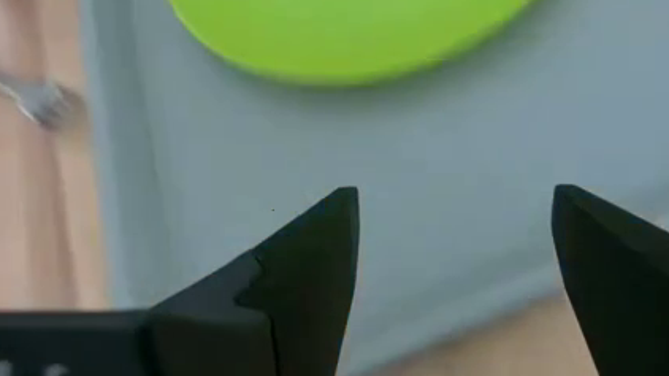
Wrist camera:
- Estimate how far the orange-handled fork at (40, 97) sits to the left or right of the gripper tips.
- Left 221 millimetres
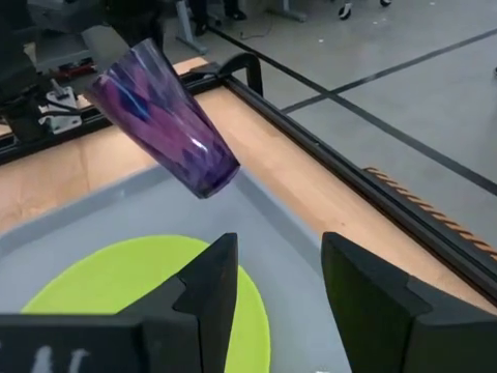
- Estimate how far the cup at (137, 92) sits to the left or right of the gripper tips.
- Left 111 millimetres
